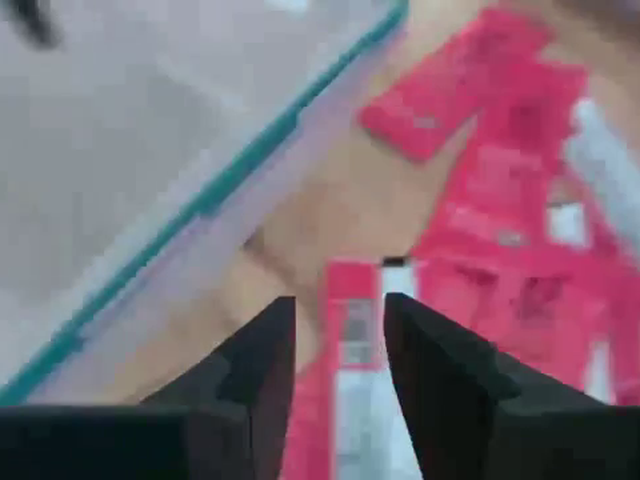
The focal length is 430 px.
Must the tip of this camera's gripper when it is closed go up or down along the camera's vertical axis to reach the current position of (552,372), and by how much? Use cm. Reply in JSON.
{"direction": "down", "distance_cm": 3.4}

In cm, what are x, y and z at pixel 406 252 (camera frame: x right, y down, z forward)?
(3.9, 0.6, 19.9)

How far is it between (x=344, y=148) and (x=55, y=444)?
208 millimetres

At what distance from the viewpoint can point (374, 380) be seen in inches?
6.72

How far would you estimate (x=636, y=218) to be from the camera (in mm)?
210

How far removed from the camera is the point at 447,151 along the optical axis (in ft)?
0.748

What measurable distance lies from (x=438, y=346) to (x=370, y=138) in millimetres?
173

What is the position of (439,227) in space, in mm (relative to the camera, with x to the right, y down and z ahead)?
(56, -6, 206)

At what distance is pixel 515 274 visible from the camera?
0.194 meters

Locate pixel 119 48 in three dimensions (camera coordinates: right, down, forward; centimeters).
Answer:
(-12.5, -11.9, 26.3)

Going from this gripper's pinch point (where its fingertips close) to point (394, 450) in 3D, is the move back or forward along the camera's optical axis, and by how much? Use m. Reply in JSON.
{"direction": "forward", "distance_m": 0.049}

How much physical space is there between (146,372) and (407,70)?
8.46 inches

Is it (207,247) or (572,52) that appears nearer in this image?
(207,247)

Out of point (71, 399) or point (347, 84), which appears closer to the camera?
point (71, 399)

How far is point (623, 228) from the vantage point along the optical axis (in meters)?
0.207

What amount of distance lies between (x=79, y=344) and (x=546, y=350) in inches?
7.60

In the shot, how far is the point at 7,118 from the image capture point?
23.5cm

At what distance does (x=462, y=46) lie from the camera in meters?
0.268

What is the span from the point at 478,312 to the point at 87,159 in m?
0.207

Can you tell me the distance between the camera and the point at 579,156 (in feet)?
0.746

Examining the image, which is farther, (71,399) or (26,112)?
(26,112)

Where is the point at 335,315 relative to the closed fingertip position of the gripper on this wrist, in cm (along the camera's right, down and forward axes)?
(-0.1, 1.3, 7.4)

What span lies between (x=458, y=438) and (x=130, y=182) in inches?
7.83

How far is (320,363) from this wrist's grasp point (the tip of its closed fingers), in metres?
0.071

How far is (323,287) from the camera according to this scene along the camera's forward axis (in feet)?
0.623
